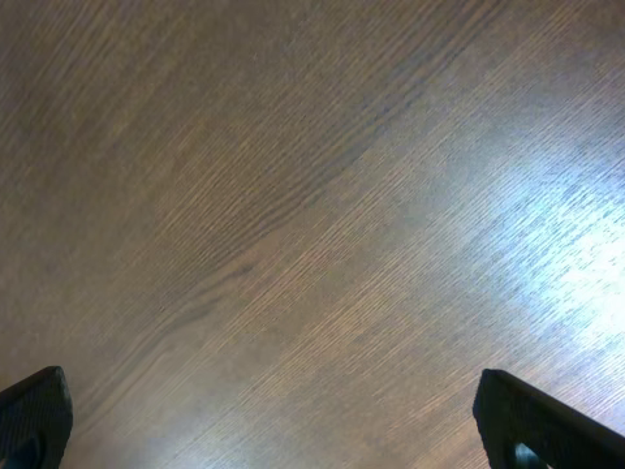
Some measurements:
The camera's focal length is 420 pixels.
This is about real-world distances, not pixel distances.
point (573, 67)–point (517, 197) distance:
9 cm
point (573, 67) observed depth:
28 cm
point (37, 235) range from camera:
31 cm
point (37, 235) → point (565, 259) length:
39 cm
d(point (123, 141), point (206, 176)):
6 cm
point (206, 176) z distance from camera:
30 cm
